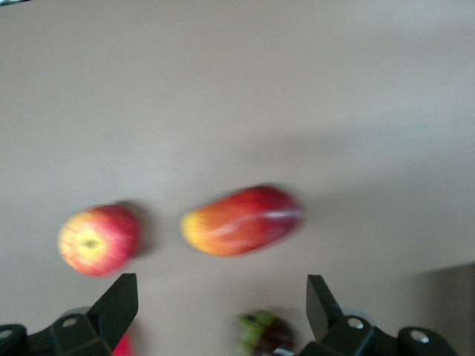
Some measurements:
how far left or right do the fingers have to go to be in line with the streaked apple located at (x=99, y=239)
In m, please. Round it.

left by 0.13 metres

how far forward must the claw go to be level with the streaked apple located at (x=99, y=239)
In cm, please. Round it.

~11 centimetres

